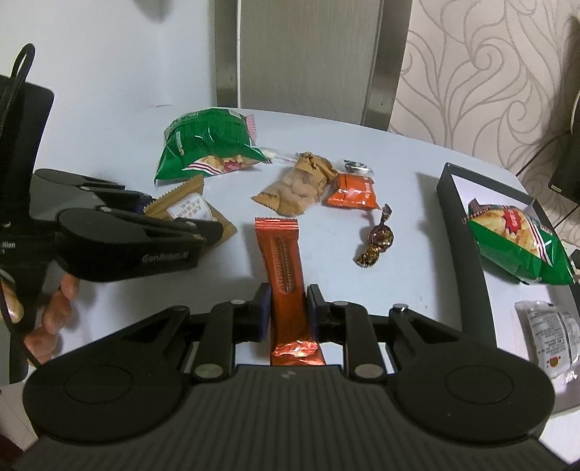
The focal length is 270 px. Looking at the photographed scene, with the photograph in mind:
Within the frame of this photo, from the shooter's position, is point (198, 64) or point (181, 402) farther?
point (198, 64)

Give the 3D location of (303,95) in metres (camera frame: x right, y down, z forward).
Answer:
(0.029, -0.274, 0.512)

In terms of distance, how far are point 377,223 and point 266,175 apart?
0.446 ft

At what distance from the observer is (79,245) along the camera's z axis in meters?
0.088

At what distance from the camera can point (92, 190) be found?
15.4cm

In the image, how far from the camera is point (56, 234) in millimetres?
85

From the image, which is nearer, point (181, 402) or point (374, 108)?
point (181, 402)

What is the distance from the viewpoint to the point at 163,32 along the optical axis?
493mm

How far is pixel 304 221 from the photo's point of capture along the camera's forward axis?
10.20 inches

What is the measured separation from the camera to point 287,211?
0.255 metres

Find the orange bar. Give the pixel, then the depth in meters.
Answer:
(283,261), 0.147 meters

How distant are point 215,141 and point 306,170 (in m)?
0.099

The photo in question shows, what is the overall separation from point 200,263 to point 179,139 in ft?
0.440

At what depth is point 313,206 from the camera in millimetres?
276

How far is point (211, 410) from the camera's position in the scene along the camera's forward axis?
43 millimetres

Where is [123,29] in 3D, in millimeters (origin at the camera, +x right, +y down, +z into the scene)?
(-363, -434, 386)

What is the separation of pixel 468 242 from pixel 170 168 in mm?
301

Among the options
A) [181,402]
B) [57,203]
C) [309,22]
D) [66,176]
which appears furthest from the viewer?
[309,22]
